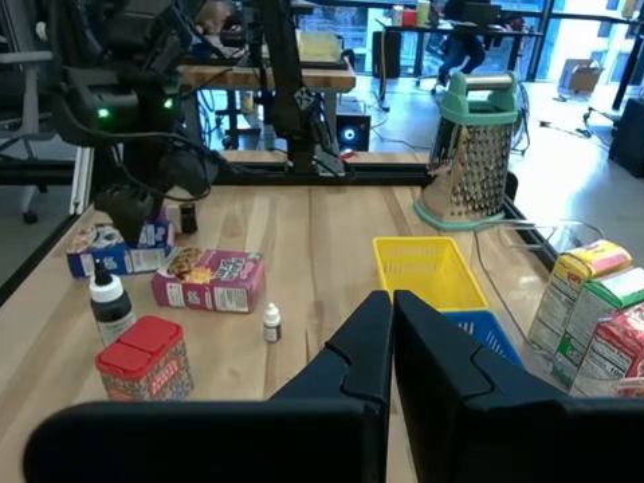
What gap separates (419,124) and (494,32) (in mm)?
1081

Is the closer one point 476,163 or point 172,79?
point 172,79

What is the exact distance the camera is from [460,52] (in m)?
3.636

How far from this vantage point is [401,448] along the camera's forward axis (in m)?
0.388

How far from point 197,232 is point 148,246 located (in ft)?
0.378

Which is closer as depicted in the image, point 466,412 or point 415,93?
point 466,412

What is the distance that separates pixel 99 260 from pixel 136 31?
0.943 feet

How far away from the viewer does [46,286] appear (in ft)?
1.908

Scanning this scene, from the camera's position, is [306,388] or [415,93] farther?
[415,93]

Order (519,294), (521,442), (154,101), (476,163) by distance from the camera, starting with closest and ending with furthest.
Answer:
(521,442) < (154,101) < (519,294) < (476,163)

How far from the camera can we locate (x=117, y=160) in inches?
21.50

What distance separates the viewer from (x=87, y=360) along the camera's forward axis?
0.477 metres

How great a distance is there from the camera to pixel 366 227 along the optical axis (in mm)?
723

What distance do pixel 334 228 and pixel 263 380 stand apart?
0.320 meters

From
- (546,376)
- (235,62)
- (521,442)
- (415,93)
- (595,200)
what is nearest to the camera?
(521,442)

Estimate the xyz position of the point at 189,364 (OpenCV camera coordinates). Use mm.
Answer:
(-139, 131, 474)

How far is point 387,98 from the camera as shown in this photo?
3922mm

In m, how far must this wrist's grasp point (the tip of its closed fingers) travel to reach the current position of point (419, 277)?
0.504

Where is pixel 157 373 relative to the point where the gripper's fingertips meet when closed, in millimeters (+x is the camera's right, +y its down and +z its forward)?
(-159, 95, 276)

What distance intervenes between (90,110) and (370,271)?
0.385 m

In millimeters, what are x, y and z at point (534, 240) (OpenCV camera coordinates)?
(350, -1, 687)

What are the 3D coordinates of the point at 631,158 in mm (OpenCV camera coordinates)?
(2262, -605, 2985)

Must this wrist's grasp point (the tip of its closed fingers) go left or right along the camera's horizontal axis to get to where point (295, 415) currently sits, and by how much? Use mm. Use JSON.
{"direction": "left", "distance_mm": 22}

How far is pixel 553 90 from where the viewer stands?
444.6 cm

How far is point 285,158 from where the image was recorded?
0.944 m

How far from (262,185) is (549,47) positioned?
470.6 centimetres

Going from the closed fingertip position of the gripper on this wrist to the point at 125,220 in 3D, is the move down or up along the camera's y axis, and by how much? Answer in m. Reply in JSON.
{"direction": "up", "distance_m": 0.042}
